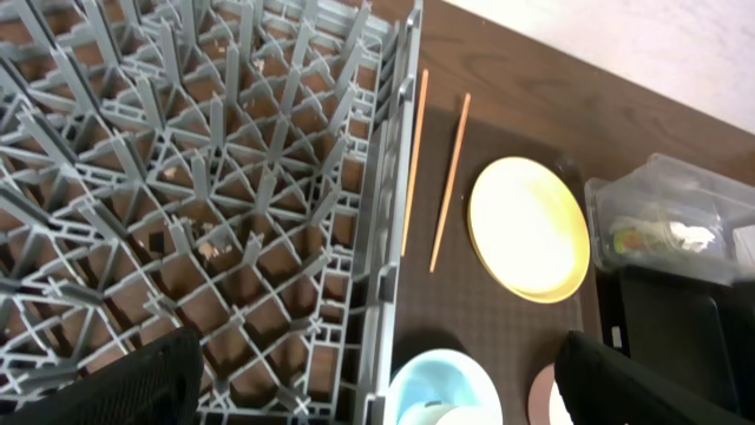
If the image were cropped to keep only x >= width / 2, would the part of the dish rack located at <148, 113> be cut out? -> Yes.
Would panning the wrist camera slightly left bring the yellow plate located at <525, 220> nearer the image centre? -> No.
